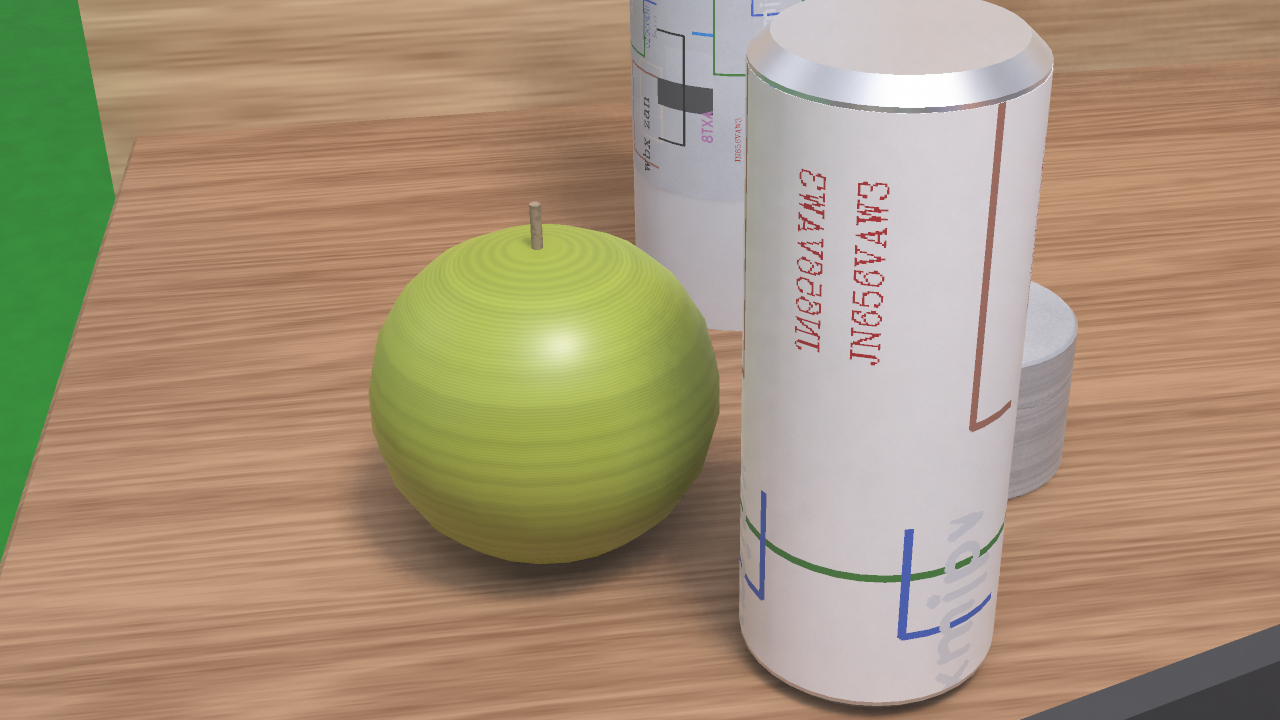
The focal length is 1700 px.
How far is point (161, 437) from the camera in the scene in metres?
0.436

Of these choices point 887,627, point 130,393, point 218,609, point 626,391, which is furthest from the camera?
point 130,393

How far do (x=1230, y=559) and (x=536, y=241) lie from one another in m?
0.171

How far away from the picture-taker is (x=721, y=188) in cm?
45.7

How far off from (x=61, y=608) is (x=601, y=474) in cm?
12.7

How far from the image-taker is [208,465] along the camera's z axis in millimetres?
424

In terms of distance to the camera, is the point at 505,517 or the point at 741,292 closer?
the point at 505,517

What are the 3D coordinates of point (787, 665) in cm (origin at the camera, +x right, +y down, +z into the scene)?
(3.0, 6.1, 34.0)

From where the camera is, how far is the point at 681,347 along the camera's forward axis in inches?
14.14

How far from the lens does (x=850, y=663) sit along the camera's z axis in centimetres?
33.2

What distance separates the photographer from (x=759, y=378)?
0.316 metres

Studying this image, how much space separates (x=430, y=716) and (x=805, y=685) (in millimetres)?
76

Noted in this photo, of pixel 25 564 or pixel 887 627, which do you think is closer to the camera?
pixel 887 627

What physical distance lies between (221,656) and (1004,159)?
7.62 inches

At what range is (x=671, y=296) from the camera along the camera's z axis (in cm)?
36.5

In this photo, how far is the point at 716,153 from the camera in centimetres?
45.2

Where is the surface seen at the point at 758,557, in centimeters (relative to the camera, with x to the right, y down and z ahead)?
(2.3, 3.9, 33.6)
